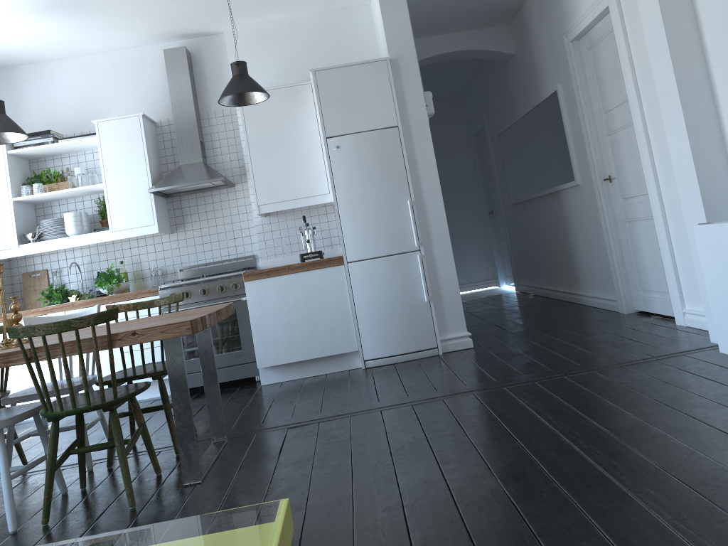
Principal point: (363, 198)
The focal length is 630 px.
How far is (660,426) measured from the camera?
247 cm

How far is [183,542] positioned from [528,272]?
504 cm

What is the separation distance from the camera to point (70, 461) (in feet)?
11.5

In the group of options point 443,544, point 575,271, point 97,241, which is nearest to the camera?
point 443,544

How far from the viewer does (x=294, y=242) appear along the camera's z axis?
554 cm

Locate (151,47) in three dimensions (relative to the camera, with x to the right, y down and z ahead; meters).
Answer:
(-1.97, -1.40, 5.81)

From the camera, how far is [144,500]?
2652 mm

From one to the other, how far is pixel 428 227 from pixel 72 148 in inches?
127

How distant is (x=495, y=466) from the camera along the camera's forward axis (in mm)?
2352

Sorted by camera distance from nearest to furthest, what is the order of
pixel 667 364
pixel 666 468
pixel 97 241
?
pixel 666 468
pixel 667 364
pixel 97 241

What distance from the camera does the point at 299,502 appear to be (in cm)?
233

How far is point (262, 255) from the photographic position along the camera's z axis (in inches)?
218

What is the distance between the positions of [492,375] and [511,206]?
4578 millimetres

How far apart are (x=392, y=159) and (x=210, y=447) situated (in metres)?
2.52

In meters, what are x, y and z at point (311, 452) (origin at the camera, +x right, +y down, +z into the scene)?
(-0.25, 1.19, 2.93)

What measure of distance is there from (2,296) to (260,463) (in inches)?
58.4

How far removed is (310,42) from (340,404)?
332cm

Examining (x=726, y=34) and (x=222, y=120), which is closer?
(x=726, y=34)

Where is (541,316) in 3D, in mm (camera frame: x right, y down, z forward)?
(1656, 1105, 5846)

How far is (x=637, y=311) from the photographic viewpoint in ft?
17.1

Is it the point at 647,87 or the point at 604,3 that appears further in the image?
the point at 604,3

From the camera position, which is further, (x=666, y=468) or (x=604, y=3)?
(x=604, y=3)

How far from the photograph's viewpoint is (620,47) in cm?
453
